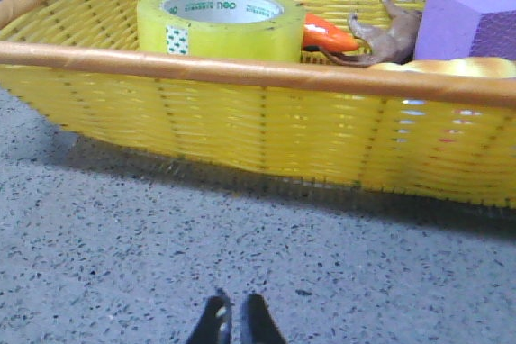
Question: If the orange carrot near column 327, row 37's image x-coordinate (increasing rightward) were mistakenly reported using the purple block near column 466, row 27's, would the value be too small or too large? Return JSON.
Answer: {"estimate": "too large"}

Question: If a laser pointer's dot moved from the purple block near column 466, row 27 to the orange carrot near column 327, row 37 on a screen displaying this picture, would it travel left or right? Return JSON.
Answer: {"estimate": "left"}

